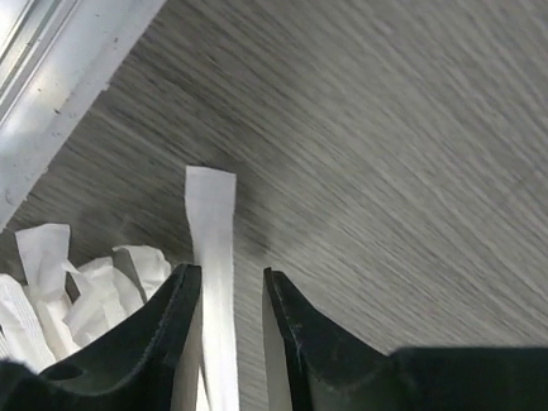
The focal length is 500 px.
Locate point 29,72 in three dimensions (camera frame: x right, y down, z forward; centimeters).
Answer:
(-5.9, -3.2, 11.7)

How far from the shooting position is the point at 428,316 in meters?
0.18

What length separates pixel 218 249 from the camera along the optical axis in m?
0.15

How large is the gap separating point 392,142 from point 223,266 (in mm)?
62

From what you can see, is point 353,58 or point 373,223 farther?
point 373,223

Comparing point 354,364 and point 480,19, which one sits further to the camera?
point 480,19

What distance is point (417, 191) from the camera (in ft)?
0.50

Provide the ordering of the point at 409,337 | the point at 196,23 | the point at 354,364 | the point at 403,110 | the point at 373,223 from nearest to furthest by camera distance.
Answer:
the point at 354,364 → the point at 196,23 → the point at 403,110 → the point at 373,223 → the point at 409,337

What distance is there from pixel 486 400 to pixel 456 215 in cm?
13.4

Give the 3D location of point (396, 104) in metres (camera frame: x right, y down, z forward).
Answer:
(0.033, -0.027, 0.136)

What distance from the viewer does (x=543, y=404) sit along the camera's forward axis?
0.03 metres

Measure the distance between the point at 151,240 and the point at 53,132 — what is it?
0.139 ft

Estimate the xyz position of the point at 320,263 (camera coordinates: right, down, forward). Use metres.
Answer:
(0.015, 0.019, 0.163)

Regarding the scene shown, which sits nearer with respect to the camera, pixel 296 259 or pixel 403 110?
pixel 403 110

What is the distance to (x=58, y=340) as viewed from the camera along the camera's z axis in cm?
14.6

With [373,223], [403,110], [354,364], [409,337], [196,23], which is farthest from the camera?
[409,337]

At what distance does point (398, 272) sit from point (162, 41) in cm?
10.6

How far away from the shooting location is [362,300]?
175 millimetres

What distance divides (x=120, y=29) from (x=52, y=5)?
16 millimetres

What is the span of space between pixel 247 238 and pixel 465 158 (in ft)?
0.22

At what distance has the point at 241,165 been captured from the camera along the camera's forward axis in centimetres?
13.9

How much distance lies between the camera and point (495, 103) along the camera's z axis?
0.460 ft

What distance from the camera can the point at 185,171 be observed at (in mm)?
137
